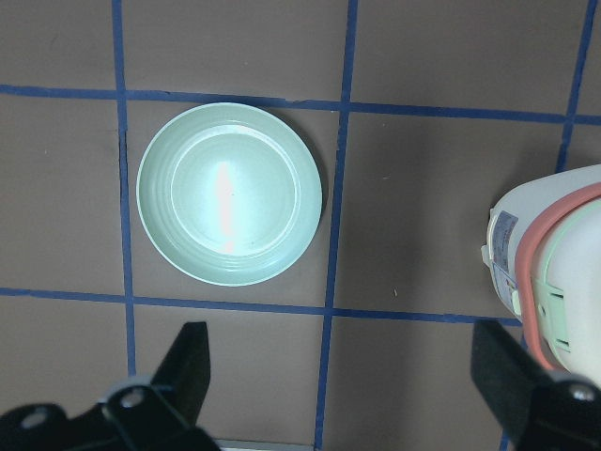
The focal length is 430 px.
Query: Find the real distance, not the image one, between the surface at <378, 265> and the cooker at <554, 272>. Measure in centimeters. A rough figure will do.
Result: 21 cm
